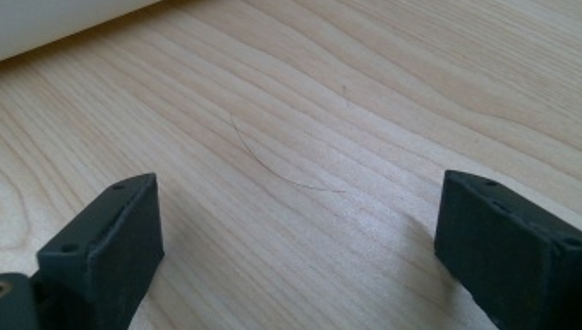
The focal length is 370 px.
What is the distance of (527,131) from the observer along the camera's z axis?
0.135 meters

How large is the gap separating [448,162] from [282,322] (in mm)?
75

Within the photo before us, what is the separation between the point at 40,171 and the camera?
0.118m

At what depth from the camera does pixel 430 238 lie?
0.114m

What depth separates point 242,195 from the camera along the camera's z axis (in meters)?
0.118

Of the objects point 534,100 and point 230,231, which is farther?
point 534,100

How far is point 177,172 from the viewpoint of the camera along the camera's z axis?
121mm

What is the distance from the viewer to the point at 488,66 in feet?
0.488

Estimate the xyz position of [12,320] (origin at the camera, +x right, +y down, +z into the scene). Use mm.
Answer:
(-38, 21, 48)

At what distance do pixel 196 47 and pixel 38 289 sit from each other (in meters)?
0.112

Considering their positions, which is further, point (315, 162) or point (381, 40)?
point (381, 40)

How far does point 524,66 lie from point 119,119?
0.506 feet

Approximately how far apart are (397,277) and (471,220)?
33mm

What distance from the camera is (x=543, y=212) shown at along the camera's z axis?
74 mm

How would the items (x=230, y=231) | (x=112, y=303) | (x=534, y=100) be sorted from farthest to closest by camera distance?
(x=534, y=100)
(x=230, y=231)
(x=112, y=303)

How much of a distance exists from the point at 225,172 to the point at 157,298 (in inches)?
1.70

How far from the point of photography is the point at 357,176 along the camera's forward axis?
12.3 centimetres

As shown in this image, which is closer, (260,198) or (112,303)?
(112,303)

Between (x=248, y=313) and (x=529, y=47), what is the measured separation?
148 millimetres

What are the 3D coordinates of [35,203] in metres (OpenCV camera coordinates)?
(-0.081, 0.012, 0.113)

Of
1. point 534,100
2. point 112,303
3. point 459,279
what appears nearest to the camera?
point 112,303

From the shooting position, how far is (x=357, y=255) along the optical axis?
0.111 metres

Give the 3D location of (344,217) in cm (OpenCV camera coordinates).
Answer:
(1.6, 1.6, 11.6)
